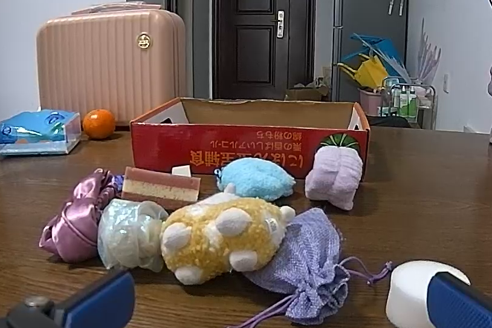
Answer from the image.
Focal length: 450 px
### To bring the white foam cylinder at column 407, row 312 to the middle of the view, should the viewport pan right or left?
Right

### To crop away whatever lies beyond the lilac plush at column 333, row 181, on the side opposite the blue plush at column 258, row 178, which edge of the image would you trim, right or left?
Right

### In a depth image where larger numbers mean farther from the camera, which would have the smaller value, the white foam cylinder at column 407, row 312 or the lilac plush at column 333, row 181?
The white foam cylinder

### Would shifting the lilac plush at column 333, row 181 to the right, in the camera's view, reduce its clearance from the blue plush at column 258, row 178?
No

